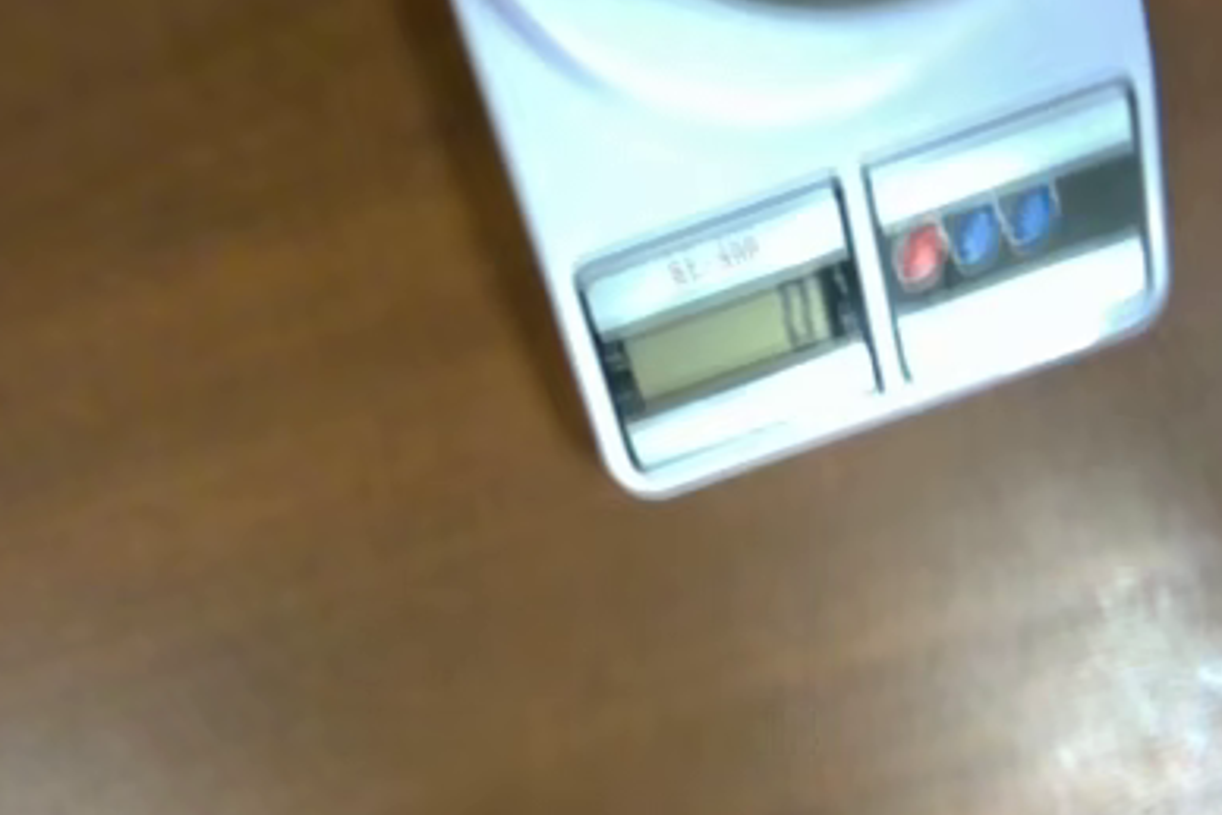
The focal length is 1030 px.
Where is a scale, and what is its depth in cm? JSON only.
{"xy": [836, 146], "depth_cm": 24.1}
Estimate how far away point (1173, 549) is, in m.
0.297
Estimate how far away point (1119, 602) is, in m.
0.300
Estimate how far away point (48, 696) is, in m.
0.289
